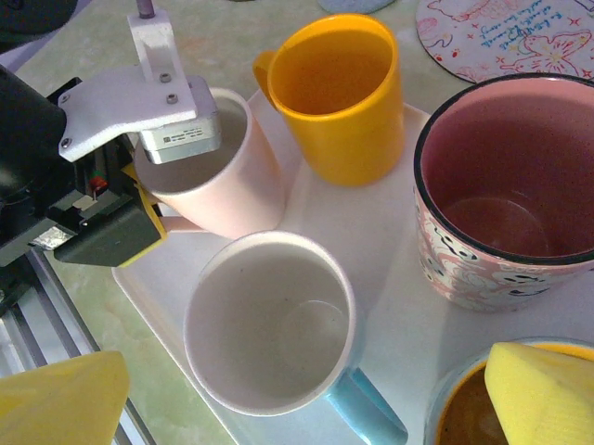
fingertip plane to the pink cup @ column 233, row 185: 133 mm
L/R of the white cup @ column 269, row 320 w.r.t. gripper: left
the orange cup @ column 339, row 93 left/right of gripper: right
sideways alignment to the pink cup @ column 233, row 185: left by 41 mm
end effector tip to the patterned mug @ column 506, row 213 distance: 205 mm
